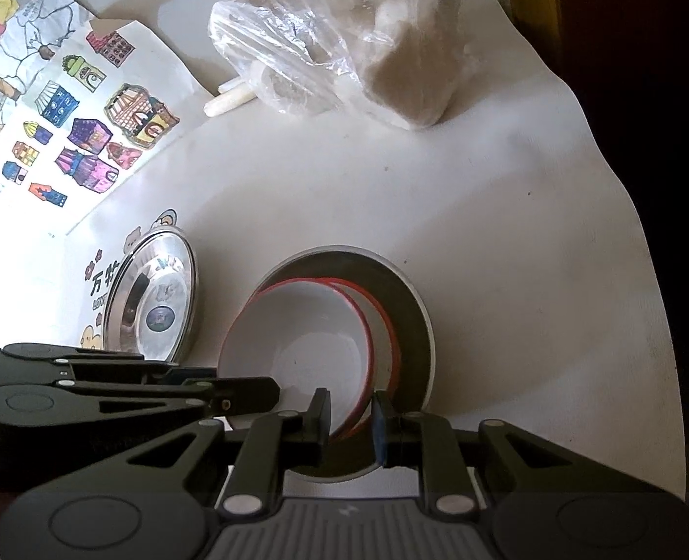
the spot at pixel x=500, y=49 range from camera (centimeters): 25
range to the spot at pixel x=184, y=68 (centimeters): 34
depth of the spot at pixel x=108, y=228 (centimeters): 45
the spot at pixel x=121, y=300 observed depth (centimeters): 33
